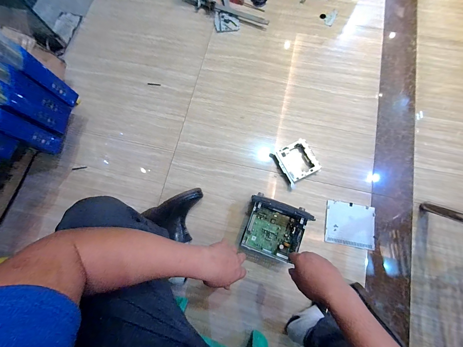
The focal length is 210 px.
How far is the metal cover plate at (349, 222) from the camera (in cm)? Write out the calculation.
Opposite edges: (325, 225), (374, 225)
True size ≈ 18.8 cm
Size in pixels = 374 - 325 = 49 px
Distance = focal length × true size / size in pixels = 210 × 18.8 / 49 = 80.6 cm
